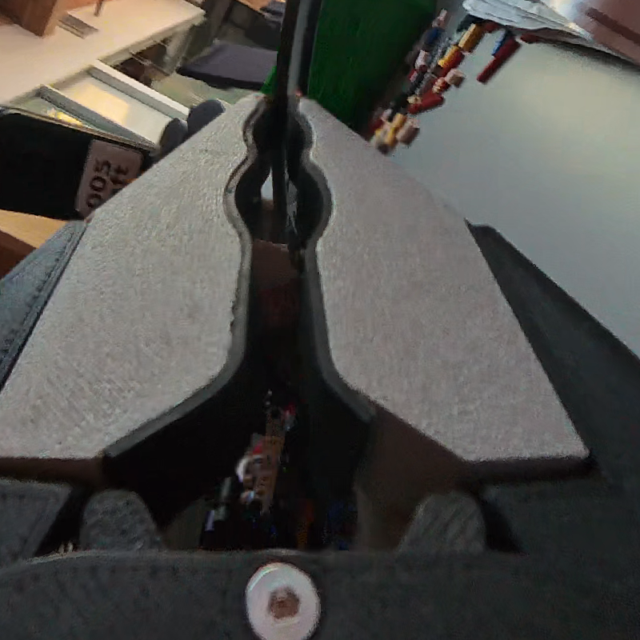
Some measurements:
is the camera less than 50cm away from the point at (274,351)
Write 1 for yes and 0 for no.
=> 1
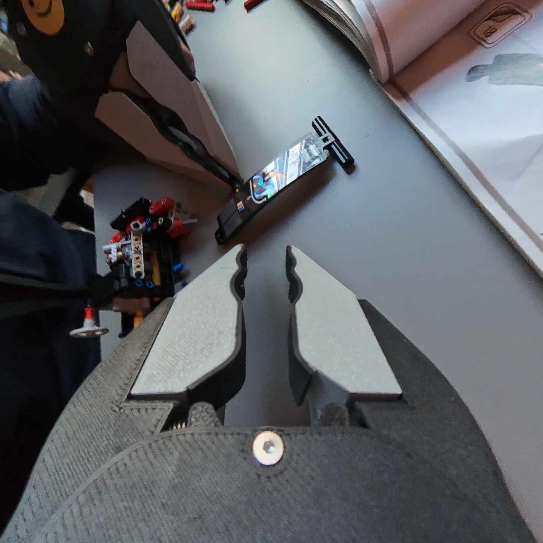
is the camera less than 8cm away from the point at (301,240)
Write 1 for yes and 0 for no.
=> 0
